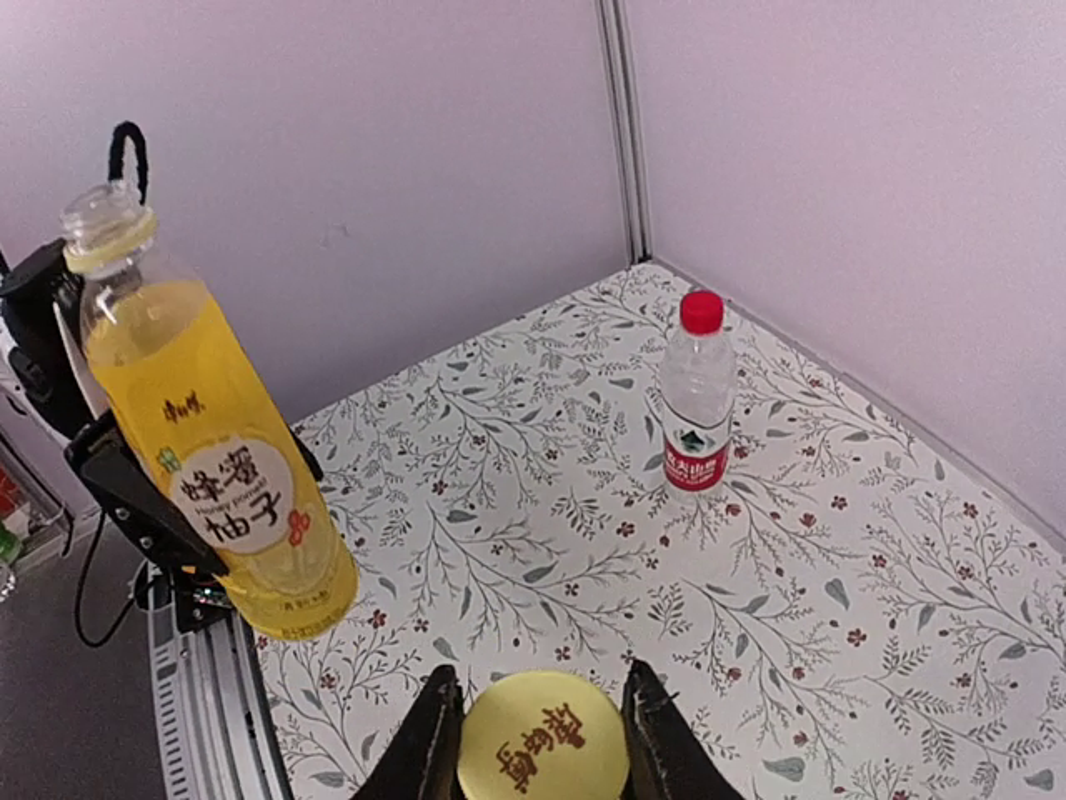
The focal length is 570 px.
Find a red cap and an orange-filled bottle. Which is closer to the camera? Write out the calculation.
Red cap: at (702, 307), depth: about 38.6 cm
Orange-filled bottle: at (202, 424), depth: about 16.0 cm
Compare the depths: 16.0 < 38.6
Closer to the camera: orange-filled bottle
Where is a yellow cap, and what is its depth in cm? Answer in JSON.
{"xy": [542, 732], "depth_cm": 8.1}
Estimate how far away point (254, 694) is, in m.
0.442
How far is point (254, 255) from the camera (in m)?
0.648
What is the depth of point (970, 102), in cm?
33.8
